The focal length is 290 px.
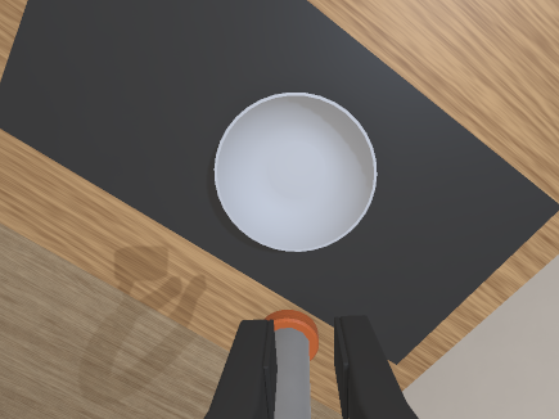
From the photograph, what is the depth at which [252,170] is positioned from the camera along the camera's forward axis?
350 millimetres

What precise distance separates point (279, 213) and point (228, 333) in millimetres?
213

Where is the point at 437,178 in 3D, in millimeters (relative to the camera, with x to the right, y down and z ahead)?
(194, -39, 342)

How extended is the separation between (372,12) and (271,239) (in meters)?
0.269

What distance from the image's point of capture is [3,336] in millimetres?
1424

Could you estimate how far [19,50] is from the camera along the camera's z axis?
1.102 feet

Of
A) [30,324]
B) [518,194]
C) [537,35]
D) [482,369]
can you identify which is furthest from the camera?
[30,324]

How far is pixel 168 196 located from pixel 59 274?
1.228m

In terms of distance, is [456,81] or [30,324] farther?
[30,324]

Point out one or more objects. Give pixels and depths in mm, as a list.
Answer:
- bowl [296, 171]: 350 mm

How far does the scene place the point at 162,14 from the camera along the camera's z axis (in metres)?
0.311

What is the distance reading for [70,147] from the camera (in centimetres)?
36.8

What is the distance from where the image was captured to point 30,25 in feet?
1.070

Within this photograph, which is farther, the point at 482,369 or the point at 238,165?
the point at 482,369

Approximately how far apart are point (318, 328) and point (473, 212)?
0.874ft

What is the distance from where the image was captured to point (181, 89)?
33.4 cm

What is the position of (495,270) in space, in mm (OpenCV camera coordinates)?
(292, 83, 376)

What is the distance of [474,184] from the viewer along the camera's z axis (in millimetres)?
341
